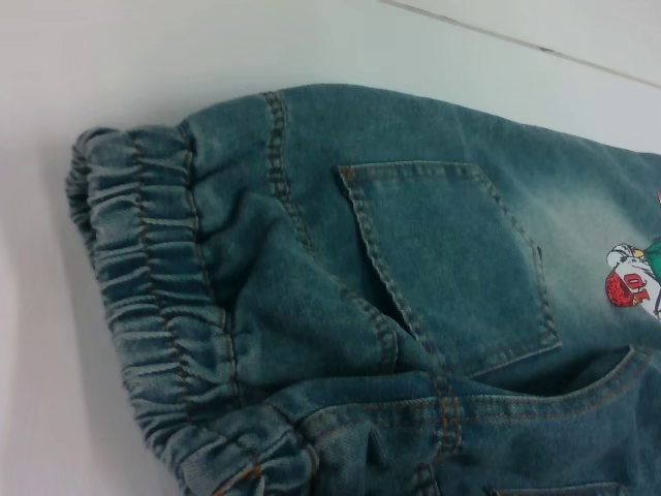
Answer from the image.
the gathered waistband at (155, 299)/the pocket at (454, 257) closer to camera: The gathered waistband
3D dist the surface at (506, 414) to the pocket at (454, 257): 8.9 centimetres
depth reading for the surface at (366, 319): 24.7 centimetres
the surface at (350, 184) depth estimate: 30.3 centimetres
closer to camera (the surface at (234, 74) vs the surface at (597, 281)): The surface at (234, 74)
